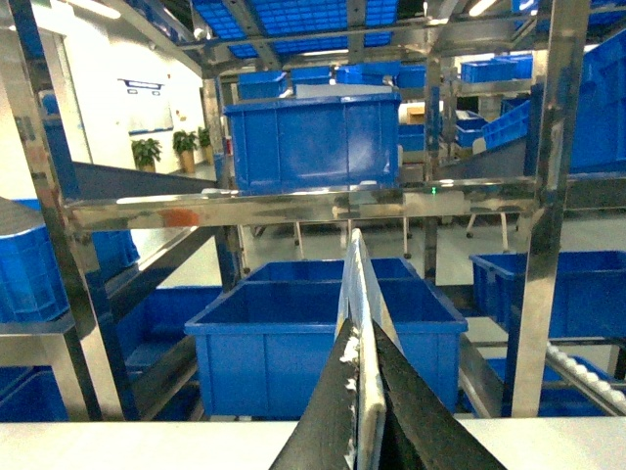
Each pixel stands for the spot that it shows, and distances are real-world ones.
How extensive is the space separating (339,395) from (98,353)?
656 mm

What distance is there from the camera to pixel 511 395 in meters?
0.575

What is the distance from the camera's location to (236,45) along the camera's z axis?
0.973m

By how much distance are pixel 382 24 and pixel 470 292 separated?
2.818 feet

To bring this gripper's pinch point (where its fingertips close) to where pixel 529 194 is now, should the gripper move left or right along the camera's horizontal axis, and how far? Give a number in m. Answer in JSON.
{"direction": "right", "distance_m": 0.241}

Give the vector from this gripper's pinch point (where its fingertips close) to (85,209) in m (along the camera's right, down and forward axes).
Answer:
(-0.329, -0.070, 0.429)

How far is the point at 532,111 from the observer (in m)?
0.469

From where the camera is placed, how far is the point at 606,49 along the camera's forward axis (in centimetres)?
50.5

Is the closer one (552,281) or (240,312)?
(552,281)

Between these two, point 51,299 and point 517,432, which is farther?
point 51,299

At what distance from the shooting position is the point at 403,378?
0.075 meters

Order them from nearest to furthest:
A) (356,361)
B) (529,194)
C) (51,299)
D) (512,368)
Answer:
(356,361)
(529,194)
(512,368)
(51,299)

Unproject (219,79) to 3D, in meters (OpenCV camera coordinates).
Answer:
(-0.303, -0.484, 1.153)

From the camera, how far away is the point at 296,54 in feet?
3.527

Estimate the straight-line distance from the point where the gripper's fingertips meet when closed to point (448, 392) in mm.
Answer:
632

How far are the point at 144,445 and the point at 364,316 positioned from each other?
624 millimetres

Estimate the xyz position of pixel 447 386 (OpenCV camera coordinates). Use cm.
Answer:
(20.7, 23.7, 65.4)

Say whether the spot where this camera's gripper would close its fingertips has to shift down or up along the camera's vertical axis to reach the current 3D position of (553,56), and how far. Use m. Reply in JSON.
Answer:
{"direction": "up", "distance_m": 0.226}

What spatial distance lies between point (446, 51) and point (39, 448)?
1.213 meters

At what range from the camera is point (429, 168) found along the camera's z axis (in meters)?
1.138

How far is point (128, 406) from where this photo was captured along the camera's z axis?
0.654 m

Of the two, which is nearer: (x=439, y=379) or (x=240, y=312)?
(x=439, y=379)

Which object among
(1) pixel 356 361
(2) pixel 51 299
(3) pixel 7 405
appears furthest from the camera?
(3) pixel 7 405

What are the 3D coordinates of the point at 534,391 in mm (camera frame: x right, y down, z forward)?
(306, 213, 567)

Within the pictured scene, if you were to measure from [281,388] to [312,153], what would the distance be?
44.4 centimetres

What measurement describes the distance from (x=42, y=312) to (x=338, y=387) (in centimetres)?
76.5

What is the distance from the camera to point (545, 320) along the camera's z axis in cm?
52.7
